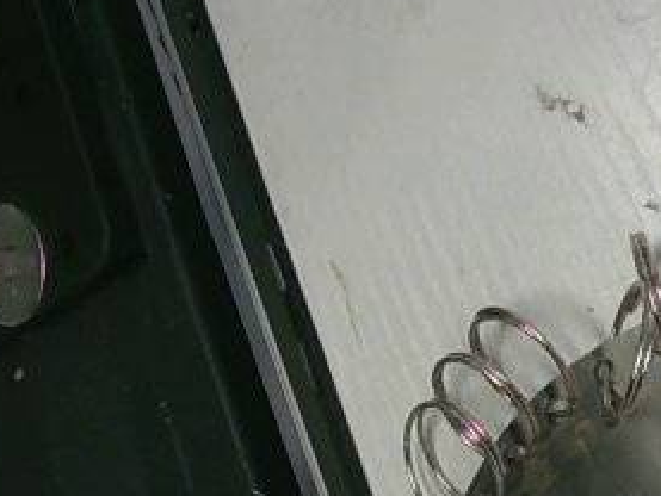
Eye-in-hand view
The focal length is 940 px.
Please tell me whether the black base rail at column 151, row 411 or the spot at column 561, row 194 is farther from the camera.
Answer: black base rail at column 151, row 411
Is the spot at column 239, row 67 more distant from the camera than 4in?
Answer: Yes.
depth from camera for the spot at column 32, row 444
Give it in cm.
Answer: 24.4
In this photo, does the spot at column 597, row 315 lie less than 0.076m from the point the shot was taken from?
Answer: No.
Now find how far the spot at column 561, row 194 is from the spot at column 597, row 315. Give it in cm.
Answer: 2.1
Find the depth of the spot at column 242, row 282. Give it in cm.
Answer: 20.2
